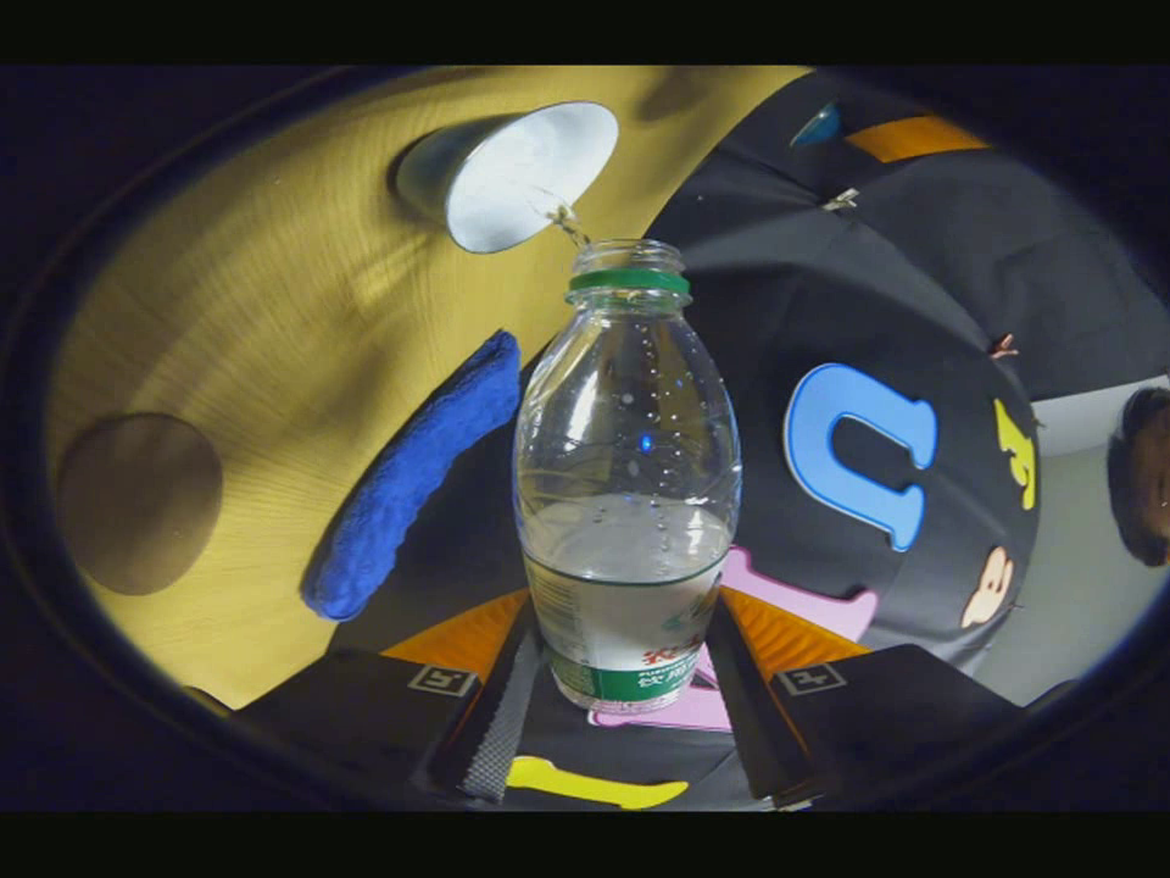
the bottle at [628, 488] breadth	6.3 centimeters
